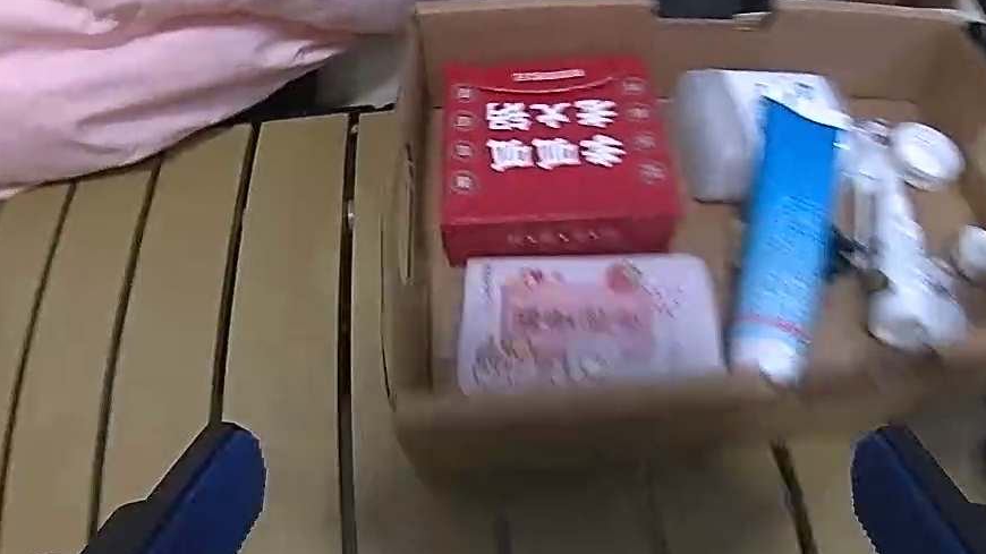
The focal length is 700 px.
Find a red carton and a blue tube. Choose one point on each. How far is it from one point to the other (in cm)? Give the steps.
Red carton: pixel (557, 153), depth: about 30.5 cm
Blue tube: pixel (789, 198), depth: about 27.9 cm
Offset in the image plane: about 9.9 cm
Depth offset = 30.5 - 27.9 = 2.6 cm
Total distance = sqrt(offset in the image plane^2 + depth offset^2) = sqrt(9.9^2 + 2.6^2) = 10.2 cm
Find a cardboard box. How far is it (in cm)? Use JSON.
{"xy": [890, 60], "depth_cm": 36.2}
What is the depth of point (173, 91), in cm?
30.2
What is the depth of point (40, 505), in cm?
22.2
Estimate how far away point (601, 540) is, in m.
0.24
